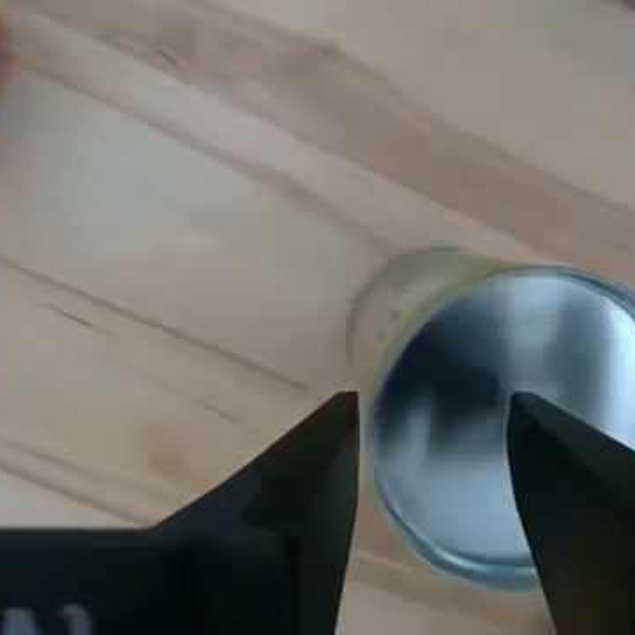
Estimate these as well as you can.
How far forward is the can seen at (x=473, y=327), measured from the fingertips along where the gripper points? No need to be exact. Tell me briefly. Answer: 1cm ahead.
